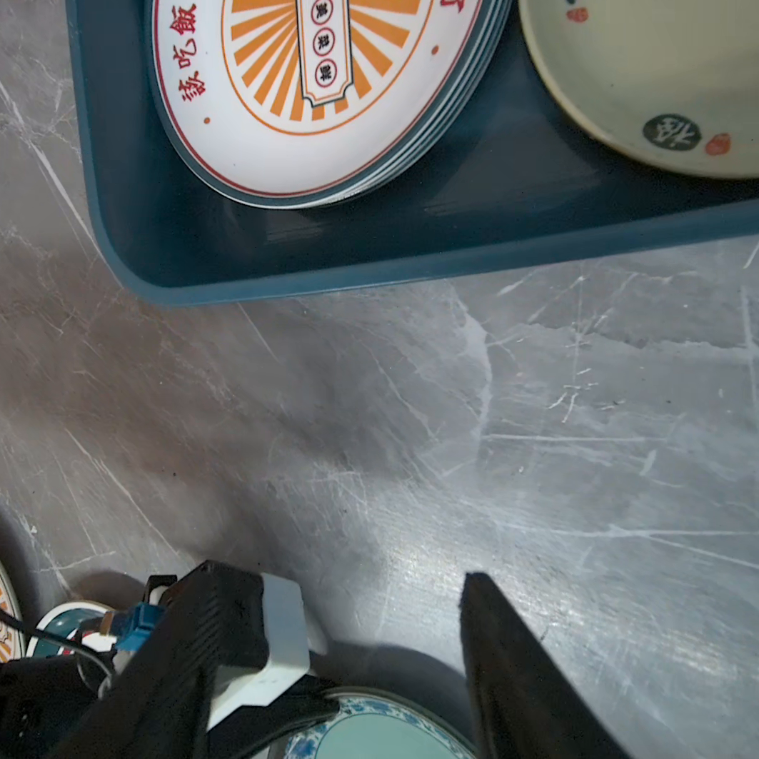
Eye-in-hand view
Prompt: To move the dark teal plastic bin @ (519,195) farther from the middle of the picture, which way would it have to go, left or right?
Response: Right

Prompt: Should someone behind the camera, looking the same way, grab the dark teal plastic bin @ (519,195) with their left or right hand to avoid reaching across their body?
Response: Right

